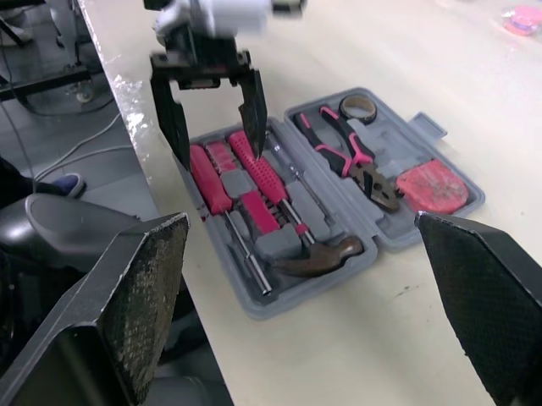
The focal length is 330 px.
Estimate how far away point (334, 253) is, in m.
0.268
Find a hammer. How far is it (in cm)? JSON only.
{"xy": [318, 259], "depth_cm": 26.5}
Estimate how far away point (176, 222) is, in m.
0.093
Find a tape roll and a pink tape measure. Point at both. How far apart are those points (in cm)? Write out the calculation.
Tape roll: pixel (361, 107), depth ≈ 38.2 cm
Pink tape measure: pixel (432, 185), depth ≈ 30.8 cm
Gap in the image plane ≈ 10.6 cm
Depth gap = 38.2 - 30.8 = 7.4 cm
Total distance = sqrt(gap in the image plane^2 + depth gap^2) = sqrt(10.6^2 + 7.4^2) = 12.9 cm
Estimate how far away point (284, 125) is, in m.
0.353
